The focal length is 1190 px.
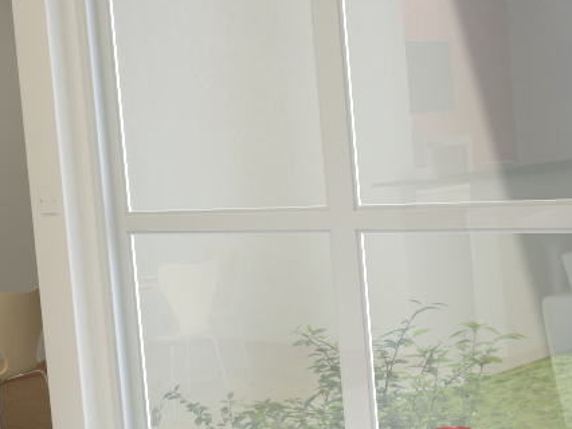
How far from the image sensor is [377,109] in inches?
155

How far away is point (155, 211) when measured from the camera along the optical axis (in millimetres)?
4834

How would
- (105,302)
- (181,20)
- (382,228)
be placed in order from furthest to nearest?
(105,302), (181,20), (382,228)

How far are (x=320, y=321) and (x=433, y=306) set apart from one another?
0.53 m

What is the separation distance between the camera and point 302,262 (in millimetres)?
4254

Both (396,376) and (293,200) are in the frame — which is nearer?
(396,376)

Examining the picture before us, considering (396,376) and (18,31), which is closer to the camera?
(396,376)

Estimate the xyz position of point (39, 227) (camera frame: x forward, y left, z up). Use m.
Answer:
(5.18, 1.07, -0.06)

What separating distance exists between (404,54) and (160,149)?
1.33 m

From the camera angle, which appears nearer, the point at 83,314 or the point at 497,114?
the point at 497,114

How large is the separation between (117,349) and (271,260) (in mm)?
1004

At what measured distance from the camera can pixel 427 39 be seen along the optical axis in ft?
12.3

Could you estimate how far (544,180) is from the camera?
3.49m

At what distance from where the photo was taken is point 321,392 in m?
4.26

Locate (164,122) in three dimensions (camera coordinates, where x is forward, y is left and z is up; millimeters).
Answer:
(4738, 484, 366)

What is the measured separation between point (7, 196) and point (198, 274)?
13.3 ft

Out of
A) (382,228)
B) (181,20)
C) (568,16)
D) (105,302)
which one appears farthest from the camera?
(105,302)

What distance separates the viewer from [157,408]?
497cm

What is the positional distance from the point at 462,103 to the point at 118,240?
1.89 m

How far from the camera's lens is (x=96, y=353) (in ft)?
16.8

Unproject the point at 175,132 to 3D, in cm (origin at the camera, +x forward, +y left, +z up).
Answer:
(470, 44, 33)

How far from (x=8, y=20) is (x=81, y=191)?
372 cm

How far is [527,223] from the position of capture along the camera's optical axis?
139 inches
